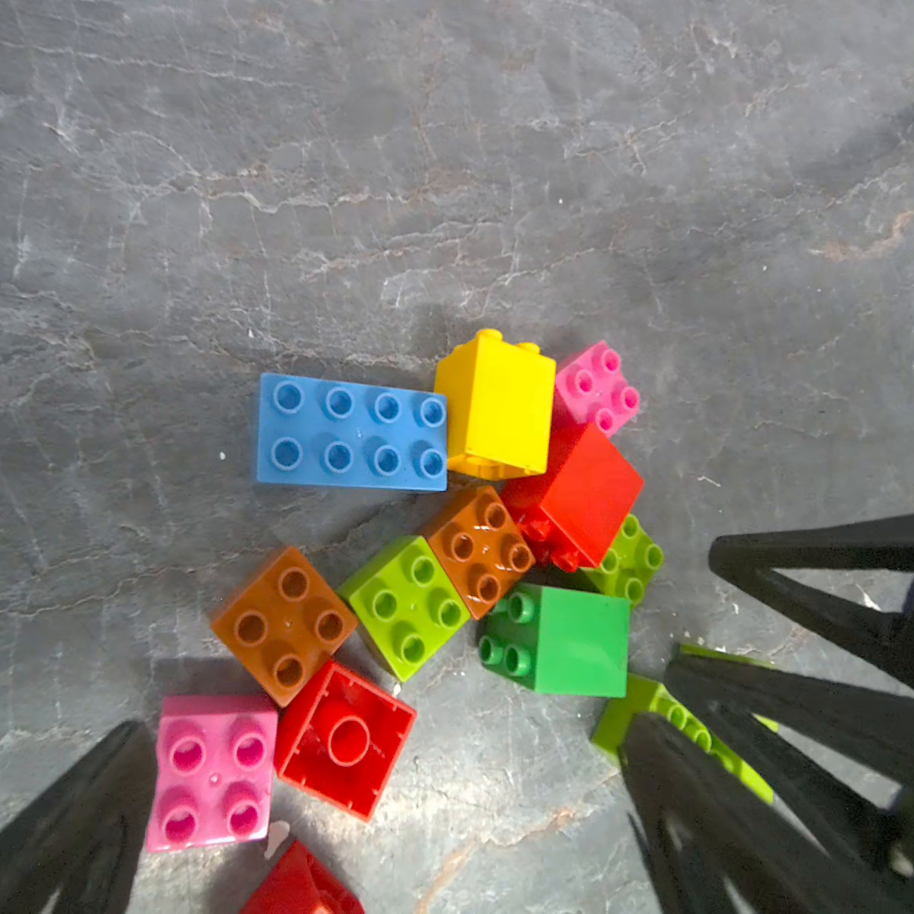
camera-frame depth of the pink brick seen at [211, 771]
14 centimetres

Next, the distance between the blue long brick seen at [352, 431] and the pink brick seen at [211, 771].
10 centimetres

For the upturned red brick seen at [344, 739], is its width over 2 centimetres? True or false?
true

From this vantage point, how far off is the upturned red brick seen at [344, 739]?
15 centimetres

